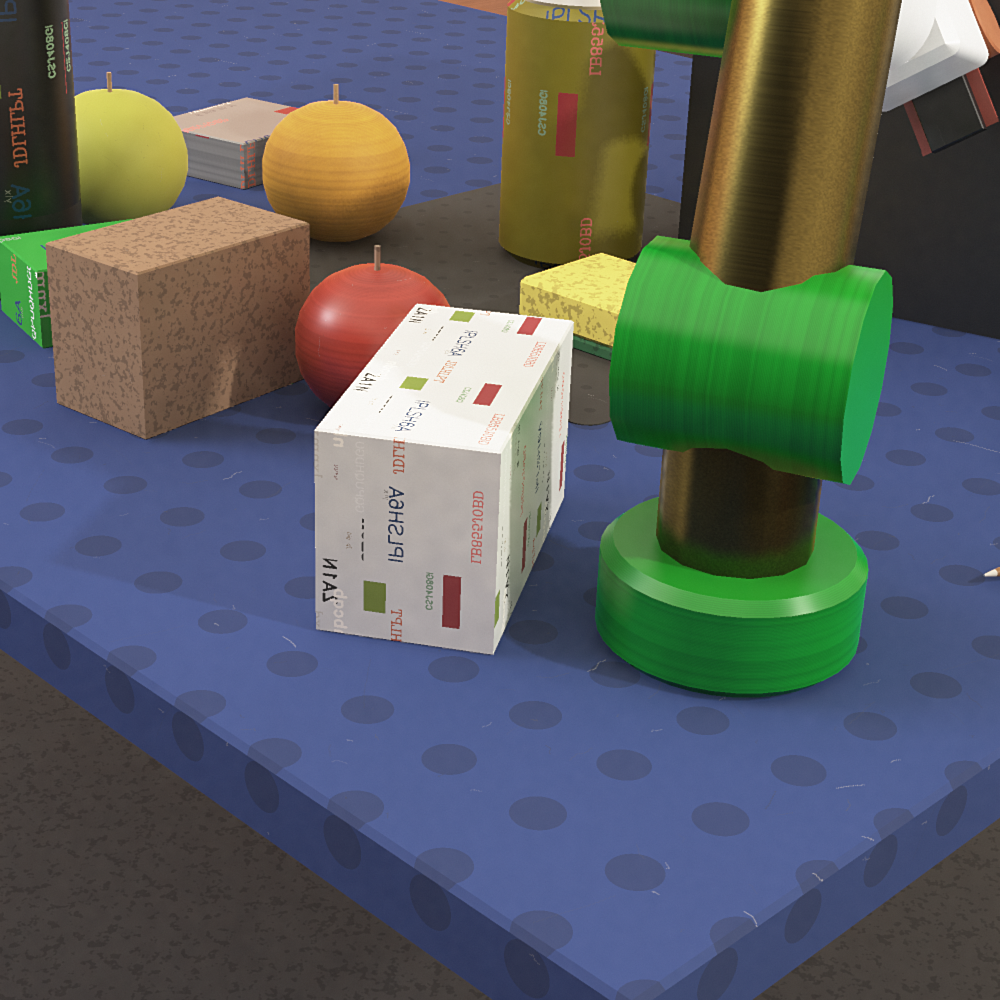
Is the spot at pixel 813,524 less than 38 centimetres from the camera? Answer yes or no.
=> No.
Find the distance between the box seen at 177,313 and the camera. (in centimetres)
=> ~73.5 centimetres.
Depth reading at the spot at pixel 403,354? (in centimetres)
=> ~63.8 centimetres.
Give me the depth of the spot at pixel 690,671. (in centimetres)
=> ~57.5 centimetres.
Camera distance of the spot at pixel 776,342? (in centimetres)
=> ~53.8 centimetres.
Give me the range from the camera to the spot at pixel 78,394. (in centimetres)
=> ~76.1 centimetres.
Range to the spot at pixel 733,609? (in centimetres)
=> ~56.4 centimetres.
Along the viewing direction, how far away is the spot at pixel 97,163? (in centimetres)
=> ~94.9 centimetres.
